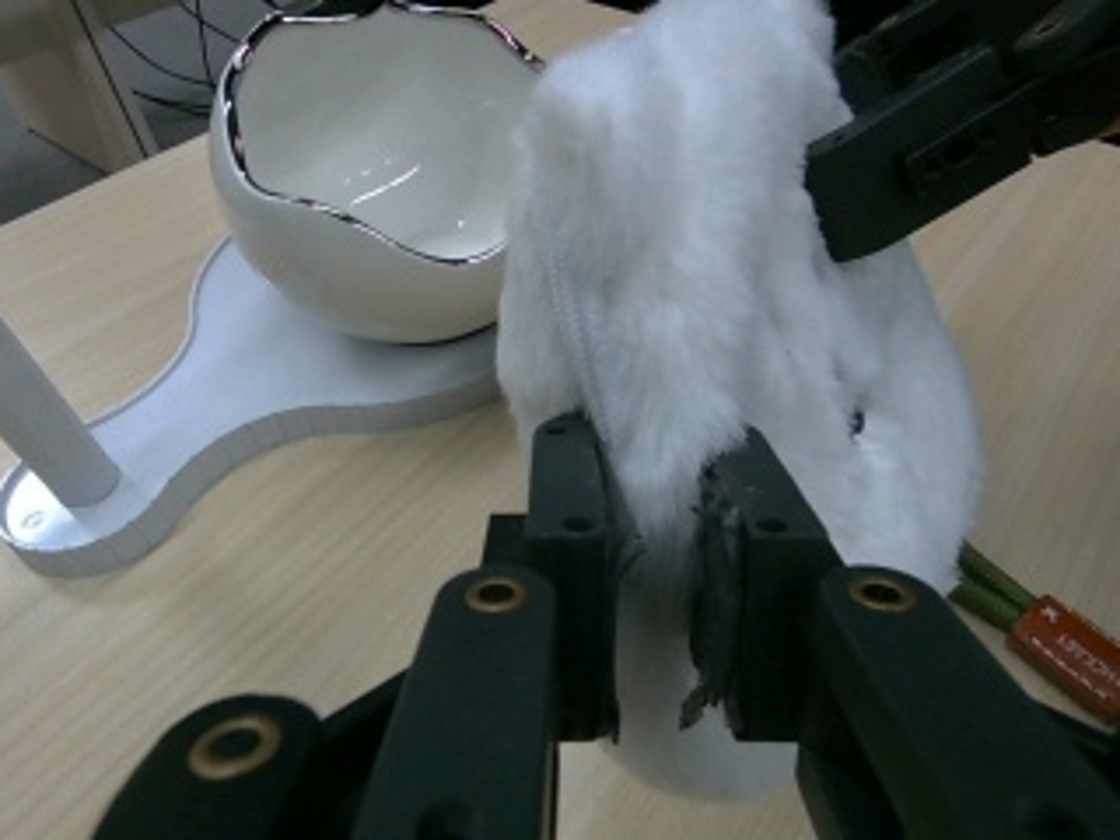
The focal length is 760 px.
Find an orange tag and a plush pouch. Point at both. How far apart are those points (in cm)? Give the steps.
Orange tag: pixel (1086, 652), depth ≈ 21.2 cm
Plush pouch: pixel (715, 264), depth ≈ 9.8 cm
Gap in the image plane ≈ 15.3 cm
Depth gap = 21.2 - 9.8 = 11.4 cm
Straight-line distance = sqrt(gap in the image plane^2 + depth gap^2) = sqrt(15.3^2 + 11.4^2) = 19.1 cm
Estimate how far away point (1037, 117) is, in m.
0.131
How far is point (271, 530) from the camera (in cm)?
25.7
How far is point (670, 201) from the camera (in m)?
0.098
